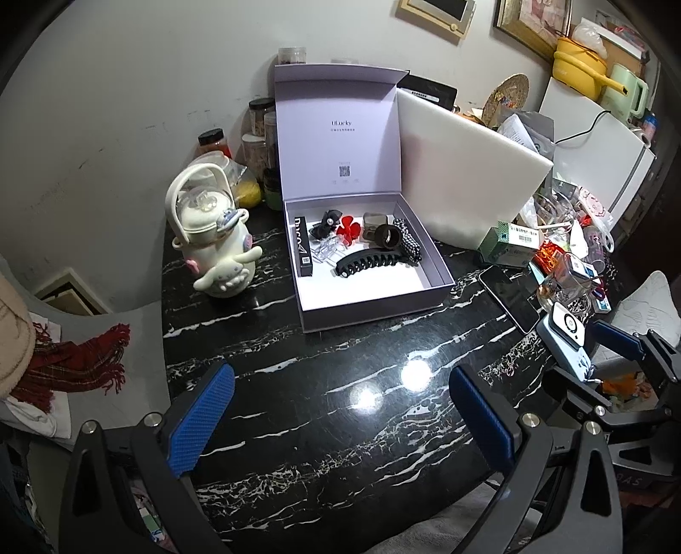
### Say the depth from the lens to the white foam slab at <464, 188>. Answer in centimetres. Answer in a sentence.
The white foam slab at <464, 188> appears at a camera distance of 39.3 cm.

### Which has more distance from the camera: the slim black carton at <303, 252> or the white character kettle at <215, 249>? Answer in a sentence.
Between the white character kettle at <215, 249> and the slim black carton at <303, 252>, the greater distance from the camera belongs to the slim black carton.

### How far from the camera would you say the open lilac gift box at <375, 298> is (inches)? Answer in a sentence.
Seen from the camera, the open lilac gift box at <375, 298> lies at a depth of 13.1 in.

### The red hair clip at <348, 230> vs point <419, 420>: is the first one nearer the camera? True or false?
false

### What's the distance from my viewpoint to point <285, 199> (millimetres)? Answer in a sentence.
Measured from the camera, point <285, 199> is 432 mm away.

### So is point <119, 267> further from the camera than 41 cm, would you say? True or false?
true

